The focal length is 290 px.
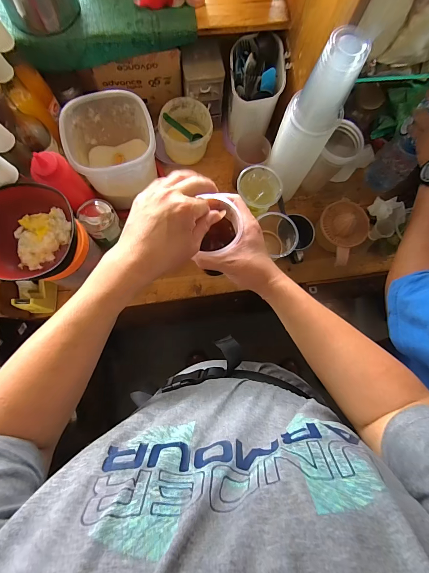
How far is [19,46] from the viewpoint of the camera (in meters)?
0.527

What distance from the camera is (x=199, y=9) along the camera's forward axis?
0.559m

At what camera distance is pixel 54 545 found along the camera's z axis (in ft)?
0.600

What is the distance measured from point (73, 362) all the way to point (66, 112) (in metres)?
0.489

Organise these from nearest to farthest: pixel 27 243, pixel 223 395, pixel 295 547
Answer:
pixel 295 547 → pixel 223 395 → pixel 27 243

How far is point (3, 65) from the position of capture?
487mm

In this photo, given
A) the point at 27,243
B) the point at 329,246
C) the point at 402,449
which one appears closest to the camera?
the point at 402,449

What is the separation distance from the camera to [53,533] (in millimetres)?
189

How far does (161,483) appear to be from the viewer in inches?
8.63

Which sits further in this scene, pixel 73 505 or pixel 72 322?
pixel 72 322

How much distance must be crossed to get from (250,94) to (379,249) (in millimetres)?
478

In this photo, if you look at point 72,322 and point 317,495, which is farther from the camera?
point 72,322

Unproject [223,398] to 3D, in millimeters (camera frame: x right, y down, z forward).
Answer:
(10, 127, 329)

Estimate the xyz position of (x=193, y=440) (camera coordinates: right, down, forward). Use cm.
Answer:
(-1.9, 14.0, 26.5)

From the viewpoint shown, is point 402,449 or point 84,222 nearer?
point 402,449

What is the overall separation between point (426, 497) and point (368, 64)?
0.757 meters

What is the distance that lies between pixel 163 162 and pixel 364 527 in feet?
2.458

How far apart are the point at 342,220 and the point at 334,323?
14.54 inches

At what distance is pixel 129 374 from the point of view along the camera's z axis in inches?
60.49

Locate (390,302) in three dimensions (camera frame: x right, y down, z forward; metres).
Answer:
(0.300, 0.028, 0.496)

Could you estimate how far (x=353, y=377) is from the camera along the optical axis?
0.348 m

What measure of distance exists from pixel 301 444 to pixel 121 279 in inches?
8.94

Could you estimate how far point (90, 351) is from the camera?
0.327 m
